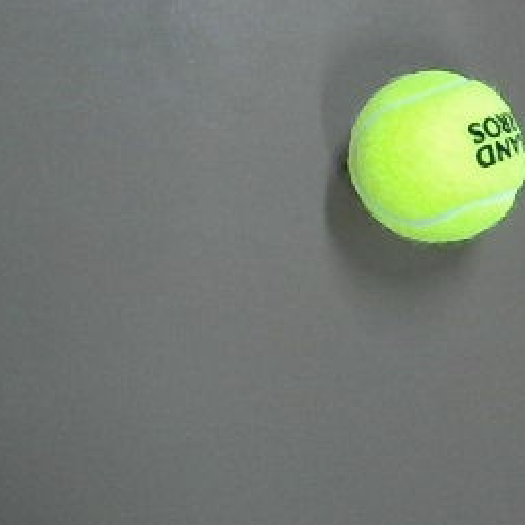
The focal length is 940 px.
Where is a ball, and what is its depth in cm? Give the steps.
Location: (436, 146)
Endpoints: (437, 70), (437, 242)
Apparent size = 242 - 70 = 172 px
Actual size ≈ 6.7 cm
Depth = focal length × actual size / apparent size = 940 × 6.7 / 172 = 36.6 cm
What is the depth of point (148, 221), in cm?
40.0
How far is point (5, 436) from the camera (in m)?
0.380
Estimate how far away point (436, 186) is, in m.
0.351
